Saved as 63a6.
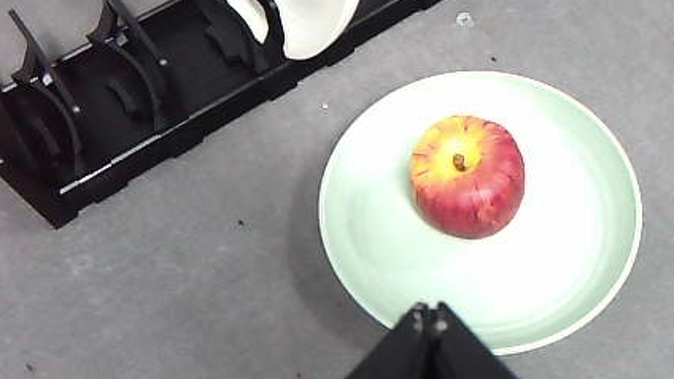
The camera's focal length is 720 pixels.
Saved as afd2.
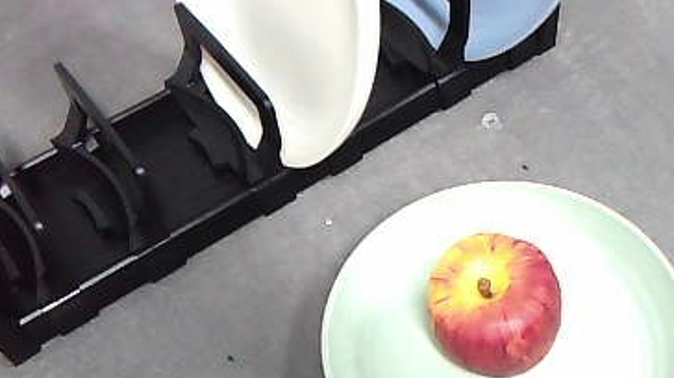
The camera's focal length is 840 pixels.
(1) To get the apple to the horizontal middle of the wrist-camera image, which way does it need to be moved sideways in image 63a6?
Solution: Left
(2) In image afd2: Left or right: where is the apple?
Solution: Right
